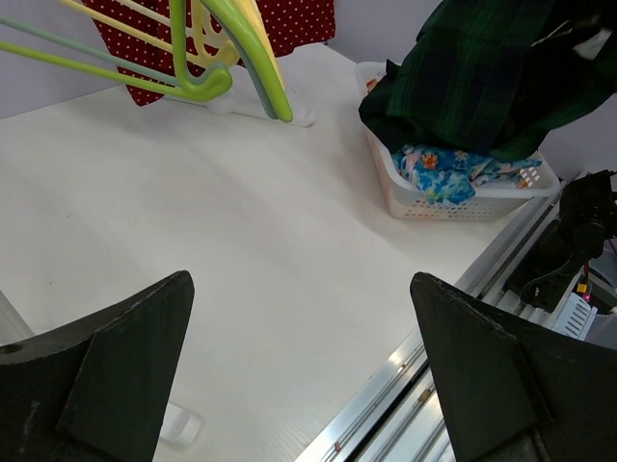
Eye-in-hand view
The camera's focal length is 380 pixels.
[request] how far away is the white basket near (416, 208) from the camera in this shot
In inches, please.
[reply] 21.9 in from the camera.
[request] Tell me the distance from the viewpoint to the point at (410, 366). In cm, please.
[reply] Around 44.4 cm.
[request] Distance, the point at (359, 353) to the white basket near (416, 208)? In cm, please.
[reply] I'd say 23.4 cm.
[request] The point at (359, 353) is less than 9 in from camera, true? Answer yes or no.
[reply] No.
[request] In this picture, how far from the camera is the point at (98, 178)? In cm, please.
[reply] About 56.7 cm.
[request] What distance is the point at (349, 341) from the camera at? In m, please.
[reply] Maybe 0.454 m.
